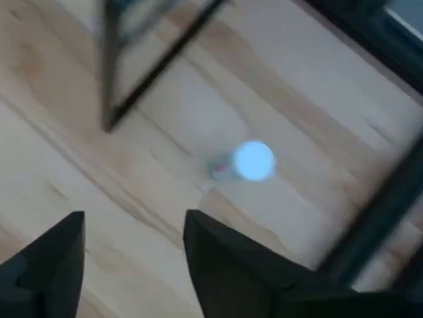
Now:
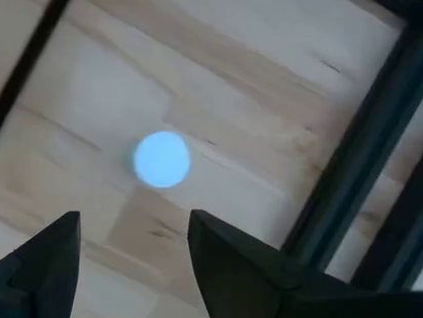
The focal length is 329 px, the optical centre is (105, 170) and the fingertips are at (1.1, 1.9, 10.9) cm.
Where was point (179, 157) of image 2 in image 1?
[265, 161]
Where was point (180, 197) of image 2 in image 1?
[243, 204]
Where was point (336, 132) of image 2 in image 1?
[374, 180]
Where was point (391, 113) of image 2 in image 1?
[420, 174]
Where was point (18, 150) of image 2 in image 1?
[129, 143]
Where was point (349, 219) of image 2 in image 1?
[375, 252]
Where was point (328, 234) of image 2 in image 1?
[358, 260]
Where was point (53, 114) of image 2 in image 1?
[160, 122]
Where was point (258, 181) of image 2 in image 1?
[307, 205]
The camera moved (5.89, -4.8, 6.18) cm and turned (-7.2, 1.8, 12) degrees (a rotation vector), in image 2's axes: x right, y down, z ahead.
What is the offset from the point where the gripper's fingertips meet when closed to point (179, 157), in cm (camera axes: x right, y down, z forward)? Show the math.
Match in image 1: (265, 161)
Lens distortion: small
Corrected for the turn = (265, 161) rotated by (7.2, -1.8, -12) degrees = (245, 88)
Disparity in y = 88 - 157 = -69 px
Pixels from centre = 88 - 170 = -82 px
Depth = (focal length * move down - pixels from centre * move ahead) / disparity = (329 * (-4.8) - (-82) * 6.18) / (-69) = (-1579.2 - (-506.76)) / (-69) = -1072.44 / (-69) = 15.5 cm
Right of the camera = (x - centre x) * depth / focal length = (179 - 105) * 15.5 / 329 = 3.5 cm
Down from the camera = (y - centre y) * depth / focal length = (157 - 170) * 15.5 / 329 = -0.6 cm
Offset = (right, down, depth) - fingertips = (3.5, -0.6, 15.5) - (1.1, 1.9, 10.9) = (2.4, -2.5, 4.6) cm
If I closed now, would that point be between the fingertips? no
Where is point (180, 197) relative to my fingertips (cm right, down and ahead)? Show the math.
Match in image 1: (243, 204)
Lens distortion: small
Corrected for the turn = (243, 204) rotated by (7.2, -1.8, -12) degrees = (231, 135)
Disparity in y = 135 - 197 = -62 px
Pixels from centre = 135 - 170 = -35 px
Depth = (focal length * move down - pixels from centre * move ahead) / disparity = (329 * (-4.8) - (-35) * 6.18) / (-62) = (-1579.2 - (-216.3)) / (-62) = -1362.9 / (-62) = 22.0 cm
Right of the camera = (x - centre x) * depth / focal length = (180 - 105) * 22.0 / 329 = 5.0 cm
Down from the camera = (y - centre y) * depth / focal length = (197 - 170) * 22.0 / 329 = 1.8 cm
Offset = (right, down, depth) - fingertips = (5.0, 1.8, 22.0) - (1.1, 1.9, 10.9) = (3.9, -0.1, 11.1) cm
If I closed now, would that point be between the fingertips? no
